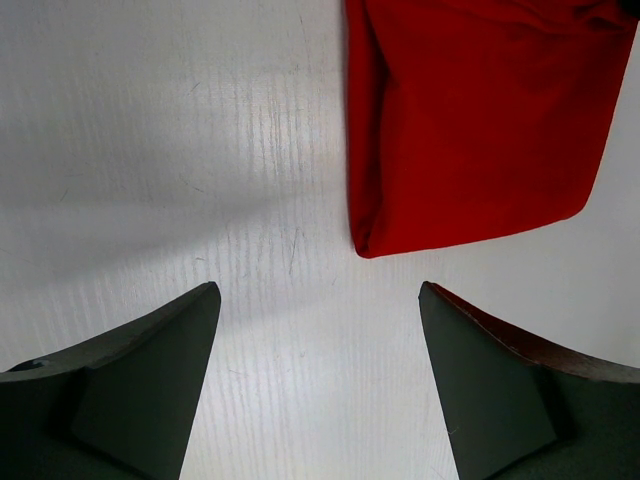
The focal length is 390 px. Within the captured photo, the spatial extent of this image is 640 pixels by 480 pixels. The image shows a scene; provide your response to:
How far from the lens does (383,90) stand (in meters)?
0.177

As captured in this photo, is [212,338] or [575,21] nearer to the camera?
[212,338]

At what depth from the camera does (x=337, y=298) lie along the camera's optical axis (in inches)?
8.46

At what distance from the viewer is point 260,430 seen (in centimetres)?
22.4

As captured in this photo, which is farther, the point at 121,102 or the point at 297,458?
the point at 297,458

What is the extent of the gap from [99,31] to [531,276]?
285mm

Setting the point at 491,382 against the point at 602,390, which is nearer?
the point at 602,390

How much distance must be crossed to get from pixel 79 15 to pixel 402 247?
0.521 feet

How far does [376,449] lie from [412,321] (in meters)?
0.101

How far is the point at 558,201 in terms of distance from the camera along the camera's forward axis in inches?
9.24

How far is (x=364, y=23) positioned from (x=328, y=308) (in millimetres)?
138

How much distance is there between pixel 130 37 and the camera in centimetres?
13.9

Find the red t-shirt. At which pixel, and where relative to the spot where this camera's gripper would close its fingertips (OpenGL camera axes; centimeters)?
(471,129), offset (7.6, 7.5, -4.4)

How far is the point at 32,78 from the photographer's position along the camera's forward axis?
133 millimetres

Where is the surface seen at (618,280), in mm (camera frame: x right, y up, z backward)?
(251, -29, -329)

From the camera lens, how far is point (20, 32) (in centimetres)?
12.8

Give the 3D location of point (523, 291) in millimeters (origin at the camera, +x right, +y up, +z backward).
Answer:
(145, -32, -280)

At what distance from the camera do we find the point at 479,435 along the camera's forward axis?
95mm
